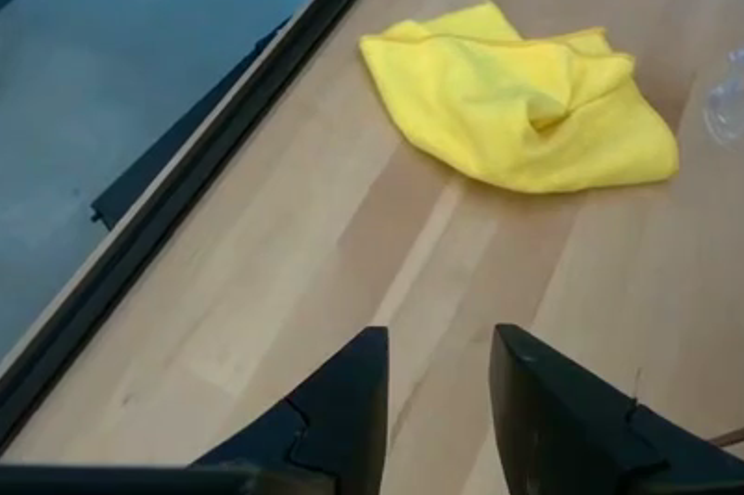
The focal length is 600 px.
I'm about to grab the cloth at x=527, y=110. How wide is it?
The cloth at x=527, y=110: about 8.0 in.
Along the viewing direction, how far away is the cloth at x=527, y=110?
The camera is 16.0 in from the cloth at x=527, y=110.
